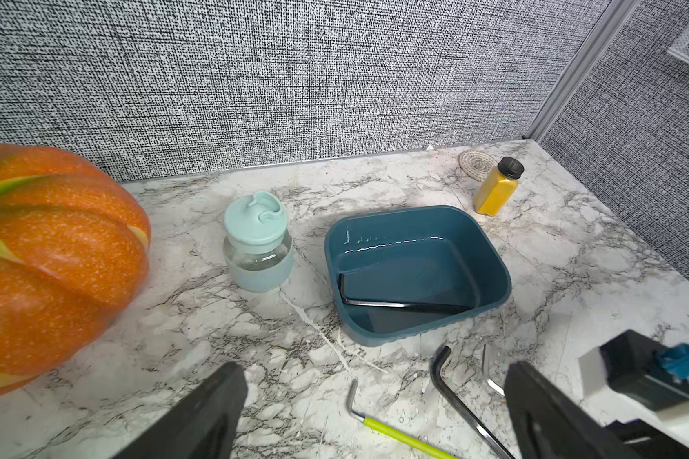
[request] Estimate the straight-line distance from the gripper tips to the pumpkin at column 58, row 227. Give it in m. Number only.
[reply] 0.287
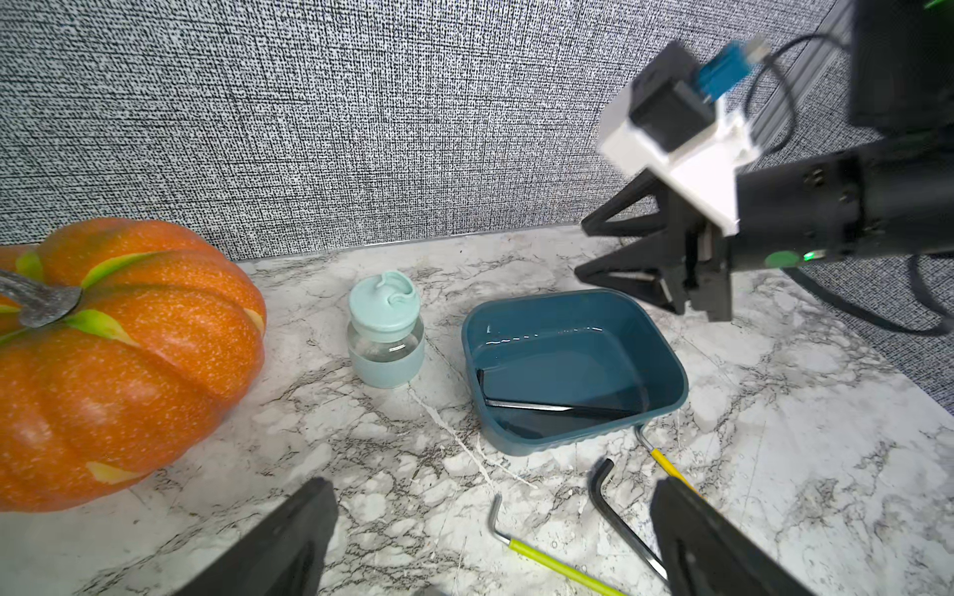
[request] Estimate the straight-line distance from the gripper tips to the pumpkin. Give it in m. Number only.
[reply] 0.266
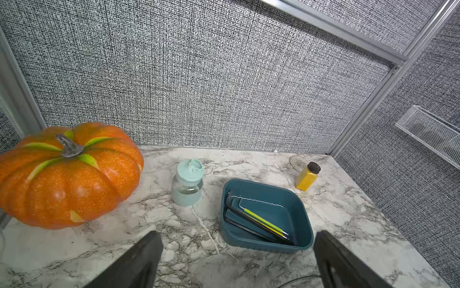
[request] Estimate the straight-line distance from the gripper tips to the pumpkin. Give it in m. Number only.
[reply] 0.337
